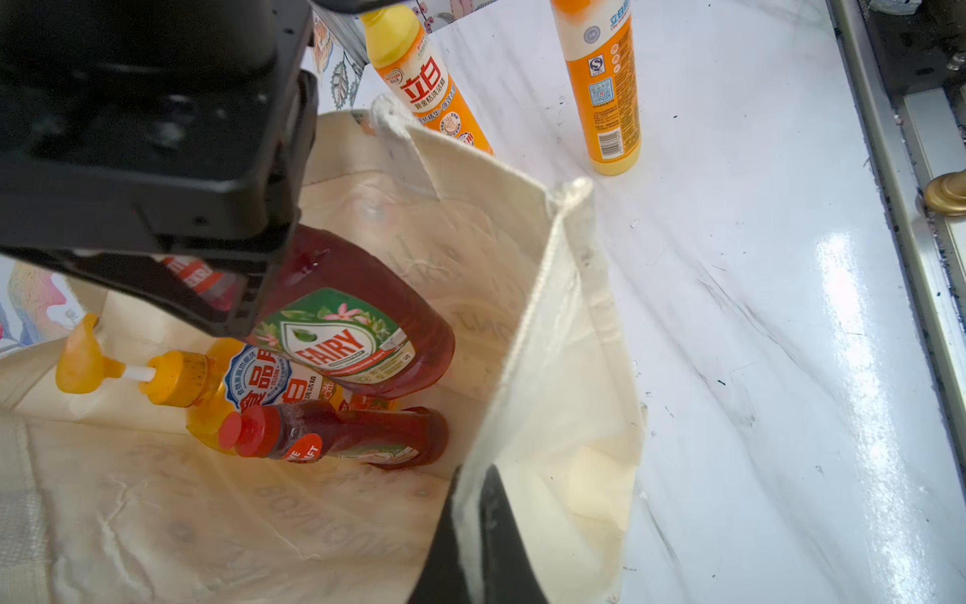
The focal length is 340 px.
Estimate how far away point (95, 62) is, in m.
0.061
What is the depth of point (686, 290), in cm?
30.6
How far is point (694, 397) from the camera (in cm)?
27.7
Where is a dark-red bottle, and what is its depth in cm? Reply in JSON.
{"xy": [300, 433], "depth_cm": 22.7}
